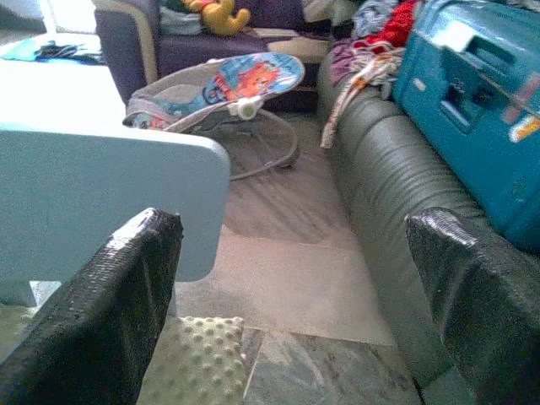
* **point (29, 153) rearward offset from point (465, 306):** 267 millimeters.
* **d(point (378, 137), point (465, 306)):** 869 millimeters.
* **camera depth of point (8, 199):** 361 millimeters.
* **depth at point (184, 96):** 1360 millimeters.
